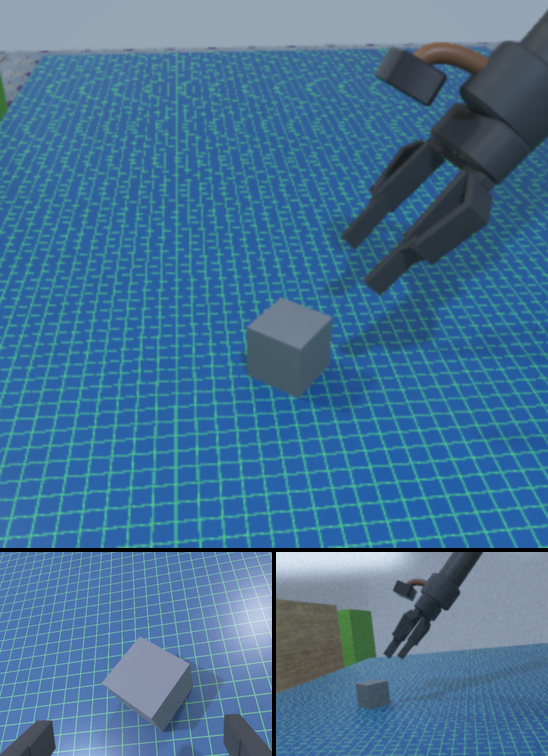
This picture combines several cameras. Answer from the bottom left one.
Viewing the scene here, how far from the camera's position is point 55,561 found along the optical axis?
0.349m

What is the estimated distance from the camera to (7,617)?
31.7cm

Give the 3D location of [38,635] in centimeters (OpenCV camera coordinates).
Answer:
(-11.1, -2.2, 29.0)

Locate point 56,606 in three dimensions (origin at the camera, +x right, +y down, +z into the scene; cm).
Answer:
(-9.6, -5.7, 30.5)

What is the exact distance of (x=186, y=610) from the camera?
0.255 meters

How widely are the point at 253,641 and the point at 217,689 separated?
0.194 ft

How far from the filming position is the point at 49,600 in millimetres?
314

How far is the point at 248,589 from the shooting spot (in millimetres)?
249

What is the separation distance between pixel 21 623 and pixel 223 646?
0.774 ft

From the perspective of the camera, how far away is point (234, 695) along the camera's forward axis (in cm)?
20.2

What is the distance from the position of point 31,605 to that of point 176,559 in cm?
19.0

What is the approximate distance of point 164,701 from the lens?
0.553 ft

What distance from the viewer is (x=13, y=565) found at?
14.45 inches

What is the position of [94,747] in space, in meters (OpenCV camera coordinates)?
(-0.035, 0.080, 0.213)

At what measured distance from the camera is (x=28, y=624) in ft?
0.993

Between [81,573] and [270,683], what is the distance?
0.841ft
